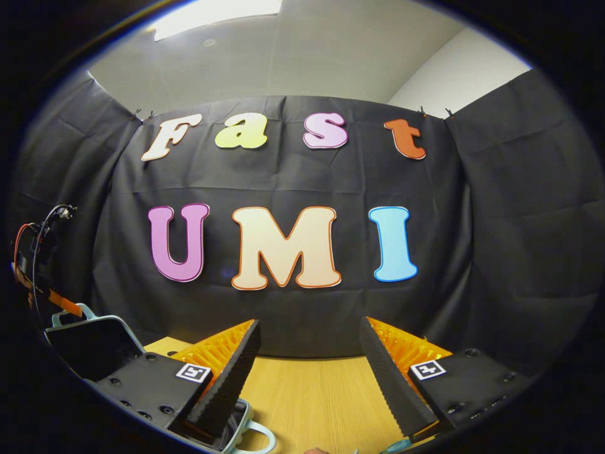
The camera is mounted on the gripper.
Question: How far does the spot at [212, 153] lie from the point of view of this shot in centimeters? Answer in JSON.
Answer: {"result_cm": 75.5}

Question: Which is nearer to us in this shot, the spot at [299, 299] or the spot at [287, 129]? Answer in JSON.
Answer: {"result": "spot at [299, 299]"}

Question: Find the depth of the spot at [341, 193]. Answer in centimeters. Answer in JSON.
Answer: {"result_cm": 75.4}

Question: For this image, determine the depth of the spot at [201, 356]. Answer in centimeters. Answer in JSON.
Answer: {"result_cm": 8.4}

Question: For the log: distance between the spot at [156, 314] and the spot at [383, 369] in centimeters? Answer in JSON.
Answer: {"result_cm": 88.5}

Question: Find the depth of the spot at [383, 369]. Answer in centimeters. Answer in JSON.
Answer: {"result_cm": 8.0}

